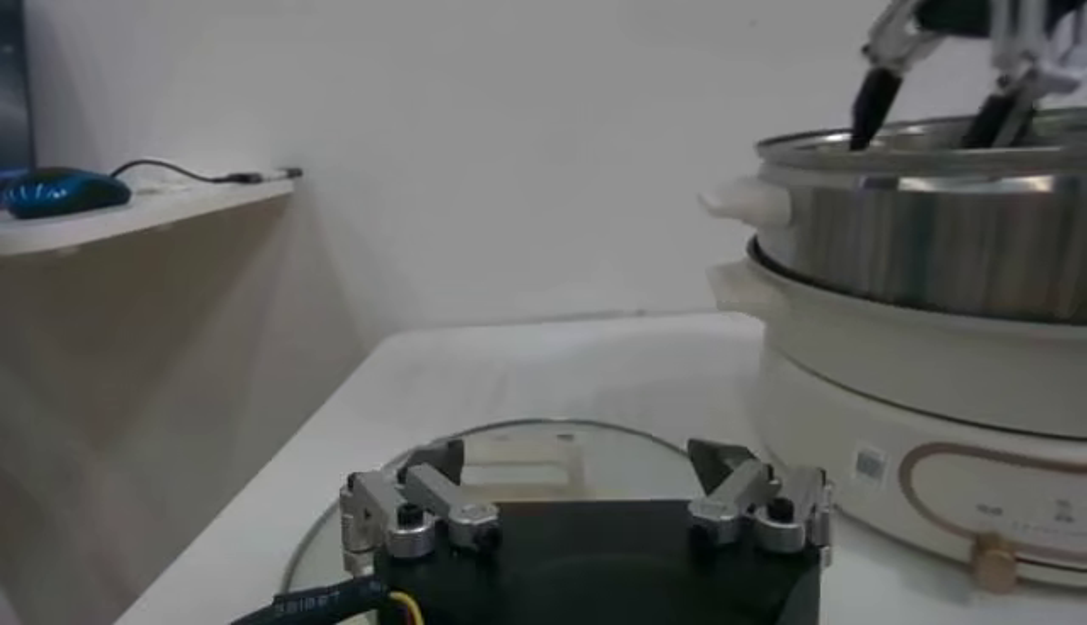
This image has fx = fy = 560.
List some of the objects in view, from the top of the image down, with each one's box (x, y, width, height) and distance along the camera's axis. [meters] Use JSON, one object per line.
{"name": "stainless steel steamer pot", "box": [703, 109, 384, 215], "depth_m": 0.255}
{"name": "blue computer mouse", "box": [2, 168, 130, 51], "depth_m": 0.453}
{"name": "white electric cooker", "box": [708, 258, 379, 333], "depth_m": 0.273}

